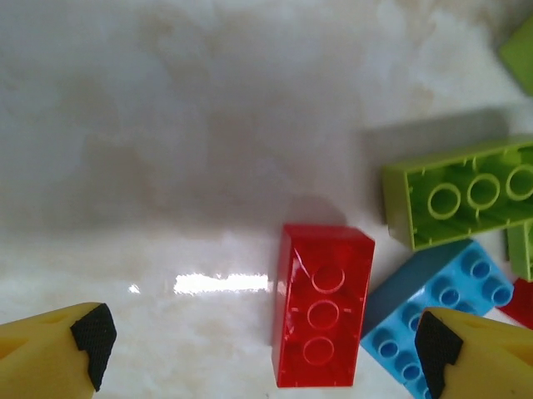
Q1. In the wrist view, how should the gripper be shifted to sit in line with the lime green lego near 517,51 (cm)?
A1. 9.6 cm right and 6.9 cm up.

Q2. What's the hand-relative offset to the long lime green brick near 448,197 (cm)?
A2. That's 7.2 cm right, 1.8 cm up and 4.6 cm forward.

Q3. Sideways, where's the light blue brick near 455,276 compared to the fingertips (cm)?
A3. From here, 7.9 cm right.

